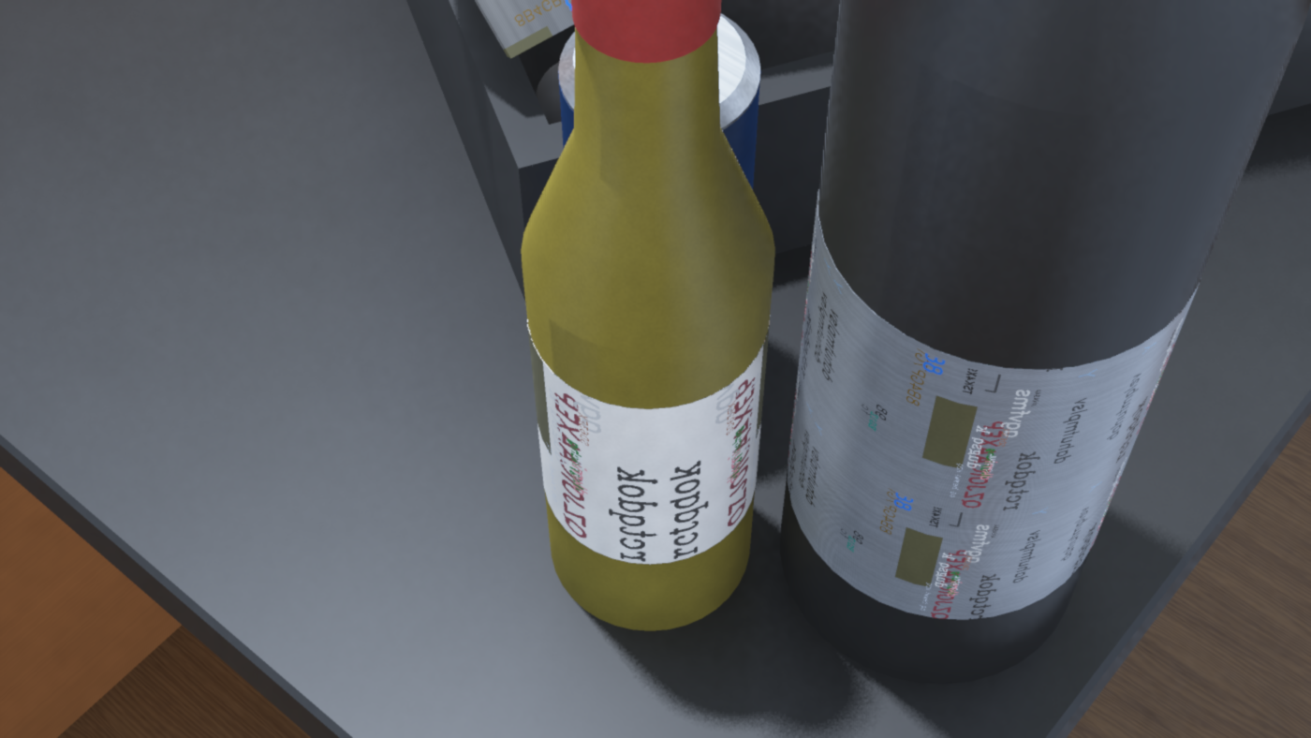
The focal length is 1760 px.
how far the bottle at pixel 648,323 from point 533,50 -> Around 275 mm.
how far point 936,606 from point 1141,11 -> Around 203 mm.
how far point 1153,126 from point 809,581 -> Around 213 mm.
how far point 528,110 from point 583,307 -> Around 148 mm.
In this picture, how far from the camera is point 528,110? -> Around 527 mm.
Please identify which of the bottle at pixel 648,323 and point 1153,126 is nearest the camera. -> Point 1153,126.
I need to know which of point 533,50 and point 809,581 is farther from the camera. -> Point 533,50.
